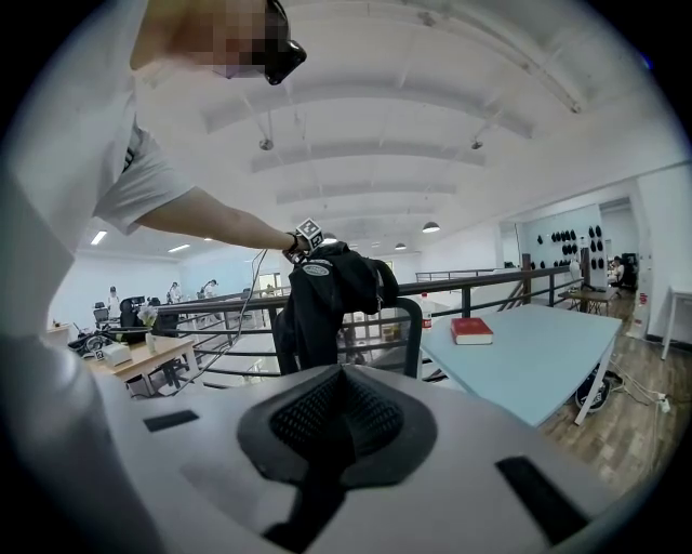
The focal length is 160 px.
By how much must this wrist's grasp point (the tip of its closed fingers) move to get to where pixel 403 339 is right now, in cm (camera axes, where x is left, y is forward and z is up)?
(-21.8, 45.0, -14.9)

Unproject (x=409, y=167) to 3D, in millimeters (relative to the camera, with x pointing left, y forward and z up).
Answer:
(-1575, 3398, 2867)

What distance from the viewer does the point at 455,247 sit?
4.997 m

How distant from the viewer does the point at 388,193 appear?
4.519 meters

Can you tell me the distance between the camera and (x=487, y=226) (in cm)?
354.3

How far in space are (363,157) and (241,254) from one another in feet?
17.730

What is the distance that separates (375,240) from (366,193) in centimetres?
303.1

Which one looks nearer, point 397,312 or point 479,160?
point 397,312

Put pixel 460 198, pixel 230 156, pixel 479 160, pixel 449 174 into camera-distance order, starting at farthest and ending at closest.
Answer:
pixel 460 198
pixel 449 174
pixel 479 160
pixel 230 156

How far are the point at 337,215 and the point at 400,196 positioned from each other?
2329 millimetres

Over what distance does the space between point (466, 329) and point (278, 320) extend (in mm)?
841

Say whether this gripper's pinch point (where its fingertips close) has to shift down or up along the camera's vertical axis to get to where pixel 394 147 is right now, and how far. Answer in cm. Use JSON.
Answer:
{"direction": "up", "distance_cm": 292.1}

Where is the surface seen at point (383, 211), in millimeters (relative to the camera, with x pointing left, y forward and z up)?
(-1401, 5686, 2653)

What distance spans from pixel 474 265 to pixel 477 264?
14.7 centimetres

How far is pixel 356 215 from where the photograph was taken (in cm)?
573.5

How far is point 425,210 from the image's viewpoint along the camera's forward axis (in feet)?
18.522

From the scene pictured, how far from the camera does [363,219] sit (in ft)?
19.699

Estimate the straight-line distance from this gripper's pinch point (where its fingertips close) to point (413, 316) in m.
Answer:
0.510

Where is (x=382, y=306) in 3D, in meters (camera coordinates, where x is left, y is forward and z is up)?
(-0.128, 0.557, -0.082)

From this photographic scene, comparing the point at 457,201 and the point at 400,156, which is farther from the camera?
the point at 457,201

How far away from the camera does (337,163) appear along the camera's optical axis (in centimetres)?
323.8

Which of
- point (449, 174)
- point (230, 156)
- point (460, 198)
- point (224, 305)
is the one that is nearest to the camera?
point (224, 305)

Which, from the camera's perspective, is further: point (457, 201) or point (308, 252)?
point (457, 201)

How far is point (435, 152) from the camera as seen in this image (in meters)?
2.817

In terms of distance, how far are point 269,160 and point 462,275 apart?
6.333 metres

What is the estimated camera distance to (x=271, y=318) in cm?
104.4

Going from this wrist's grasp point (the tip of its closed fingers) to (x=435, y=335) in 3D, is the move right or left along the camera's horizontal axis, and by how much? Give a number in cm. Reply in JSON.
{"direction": "right", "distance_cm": 48.0}
